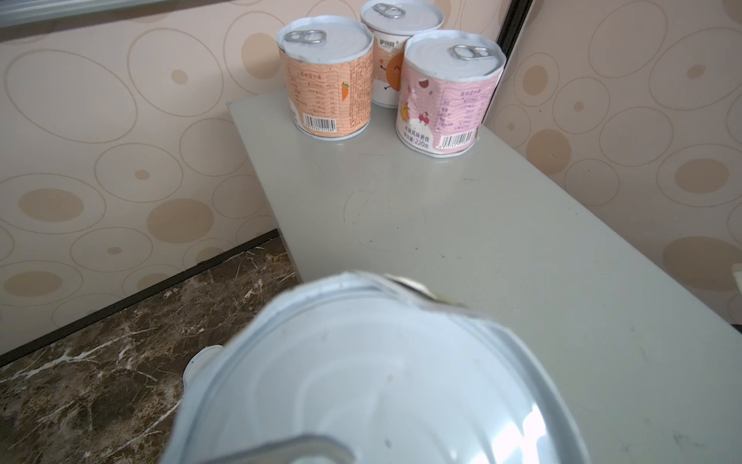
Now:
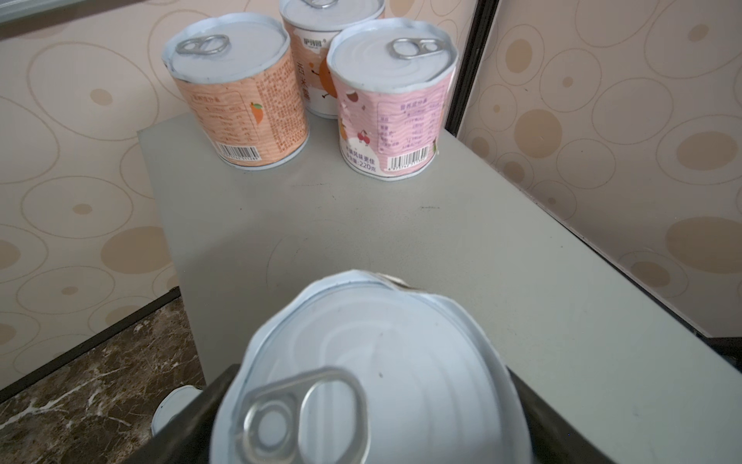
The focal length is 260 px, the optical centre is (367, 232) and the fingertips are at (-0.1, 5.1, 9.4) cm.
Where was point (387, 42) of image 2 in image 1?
[449, 46]
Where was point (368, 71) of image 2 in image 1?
[437, 65]
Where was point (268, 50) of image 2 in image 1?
[357, 44]
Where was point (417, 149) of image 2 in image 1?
[465, 132]
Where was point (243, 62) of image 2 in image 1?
[340, 51]
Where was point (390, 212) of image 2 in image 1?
[439, 180]
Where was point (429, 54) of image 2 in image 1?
[482, 58]
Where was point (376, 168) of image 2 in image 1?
[429, 145]
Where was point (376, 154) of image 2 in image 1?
[432, 132]
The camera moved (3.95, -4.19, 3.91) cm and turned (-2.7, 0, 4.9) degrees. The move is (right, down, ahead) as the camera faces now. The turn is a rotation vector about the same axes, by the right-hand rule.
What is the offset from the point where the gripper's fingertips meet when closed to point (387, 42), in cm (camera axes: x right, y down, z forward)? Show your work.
Match in image 1: (449, 46)
Lens distortion: small
Corrected for the turn = (449, 46) rotated by (2.7, 0, -4.9) degrees = (435, 20)
Disparity in x = 435 − 387 = 48 px
Pixels from centre = 435 − 367 = 68 px
Depth = (focal length × move right − pixels from centre × move ahead) / disparity = (260 × 3.95 − 68 × 3.91) / 48 = (1027 − 265.88) / 48 = 761.12 / 48 = 15.9 cm
Right of the camera ≈ 1.2 cm
Down from the camera ≈ -10.8 cm
From the fingertips = (right, down, depth) − fingertips = (1.2, -10.8, 15.9) − (-0.1, 5.1, 9.4) = (1.3, -15.9, 6.5) cm
Would closing now pinch that exact spot? no
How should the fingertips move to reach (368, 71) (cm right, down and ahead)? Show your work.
Match in image 1: (437, 65)
Lens distortion: small
Corrected for the turn = (437, 65) rotated by (2.7, 0, -4.9) degrees = (424, 42)
Disparity in x = 424 − 368 = 56 px
Pixels from centre = 424 − 367 = 57 px
Depth = (focal length × move right − pixels from centre × move ahead) / disparity = (260 × 3.95 − 57 × 3.91) / 56 = (1027 − 222.87) / 56 = 804.13 / 56 = 14.4 cm
Right of the camera ≈ 0.0 cm
Down from the camera ≈ -8.3 cm
From the fingertips = (right, down, depth) − fingertips = (0.0, -8.3, 14.4) − (-0.1, 5.1, 9.4) = (0.1, -13.4, 5.0) cm
Would closing now pinch that exact spot? no
